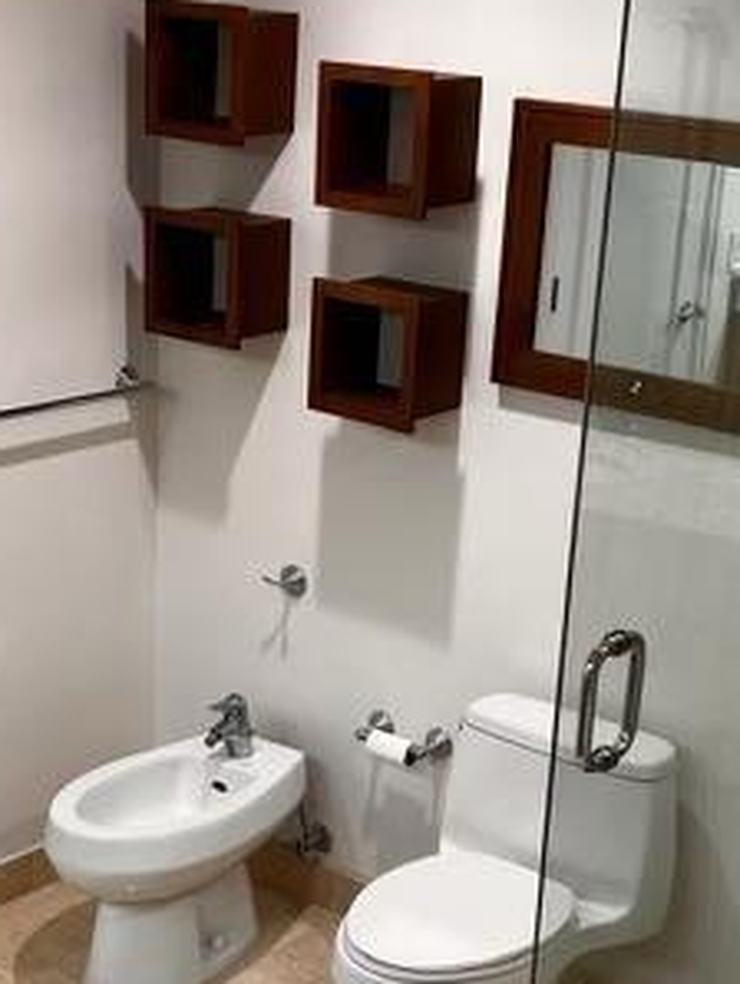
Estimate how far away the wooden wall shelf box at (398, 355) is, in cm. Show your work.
Edge pixels: (309, 354), (466, 354)
Real span ~ 29.2 cm
Apparent span = 466 - 309 = 157 px
Focal length ~ 2010 px
Depth = focal length * real span / apparent span = 2010 * 29.2 / 157 = 373.8 cm
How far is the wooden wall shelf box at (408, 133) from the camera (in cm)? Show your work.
Edge pixels: (315, 142), (479, 142)
Real span ~ 29.4 cm
Apparent span = 479 - 315 = 164 px
Depth = focal length * real span / apparent span = 2010 * 29.4 / 164 = 360.3 cm
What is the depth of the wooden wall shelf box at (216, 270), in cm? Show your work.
Edge pixels: (142, 276), (291, 276)
Real span ~ 29.5 cm
Apparent span = 291 - 142 = 149 px
Depth = focal length * real span / apparent span = 2010 * 29.5 / 149 = 398.0 cm
